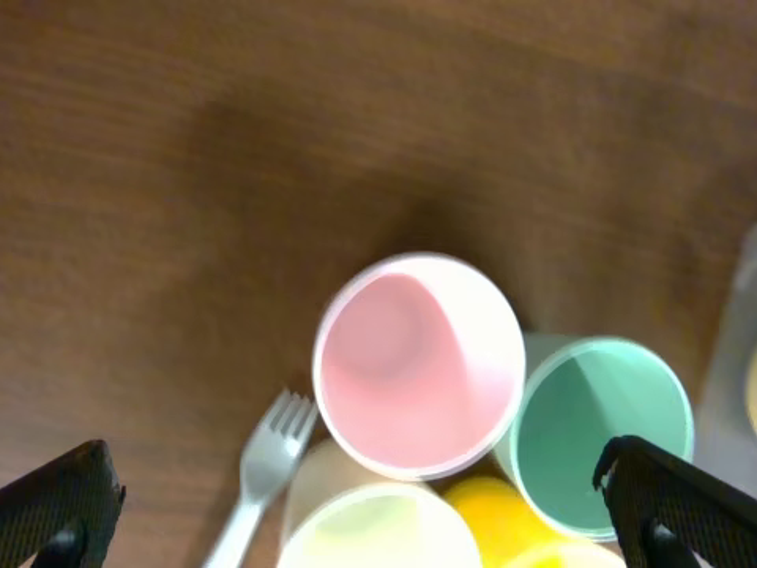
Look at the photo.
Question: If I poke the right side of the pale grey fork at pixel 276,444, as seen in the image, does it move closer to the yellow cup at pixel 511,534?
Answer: No.

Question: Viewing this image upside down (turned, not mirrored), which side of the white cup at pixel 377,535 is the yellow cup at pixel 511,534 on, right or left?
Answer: Left.

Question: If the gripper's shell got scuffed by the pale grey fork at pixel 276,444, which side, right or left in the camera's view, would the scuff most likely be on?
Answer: Left.

